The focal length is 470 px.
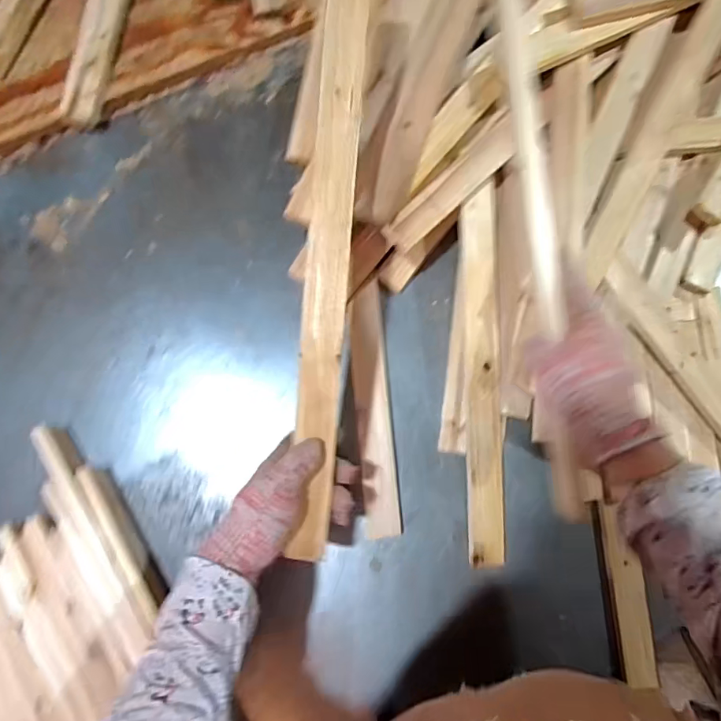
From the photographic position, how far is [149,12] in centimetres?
65.7

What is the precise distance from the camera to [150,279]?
61.1 cm

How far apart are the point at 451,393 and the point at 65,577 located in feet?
1.53

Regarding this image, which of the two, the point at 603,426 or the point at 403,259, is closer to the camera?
the point at 603,426

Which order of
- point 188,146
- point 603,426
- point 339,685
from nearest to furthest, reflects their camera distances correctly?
point 603,426, point 339,685, point 188,146

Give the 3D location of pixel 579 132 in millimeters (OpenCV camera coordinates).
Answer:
(253, -259, 521)

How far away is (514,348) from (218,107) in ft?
1.67

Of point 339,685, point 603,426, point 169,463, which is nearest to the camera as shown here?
point 603,426

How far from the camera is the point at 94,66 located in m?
0.64

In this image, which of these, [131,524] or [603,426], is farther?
[131,524]

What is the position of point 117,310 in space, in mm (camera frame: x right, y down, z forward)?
(-296, -61, 611)

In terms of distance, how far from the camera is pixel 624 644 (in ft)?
1.65

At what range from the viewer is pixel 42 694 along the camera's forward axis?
49.6cm

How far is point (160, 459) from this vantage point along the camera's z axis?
1.883 feet

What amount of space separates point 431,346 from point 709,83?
527 mm

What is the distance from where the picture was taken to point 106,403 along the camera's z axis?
1.926 ft

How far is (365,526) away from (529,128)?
44.5 cm

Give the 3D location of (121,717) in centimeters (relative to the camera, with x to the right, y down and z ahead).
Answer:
(-16.9, 25.8, 34.5)

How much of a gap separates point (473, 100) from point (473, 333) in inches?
10.50

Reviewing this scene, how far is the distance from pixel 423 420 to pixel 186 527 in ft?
1.00

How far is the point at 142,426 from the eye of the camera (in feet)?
1.90

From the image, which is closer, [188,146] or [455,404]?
[455,404]

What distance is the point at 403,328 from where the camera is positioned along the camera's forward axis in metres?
0.60
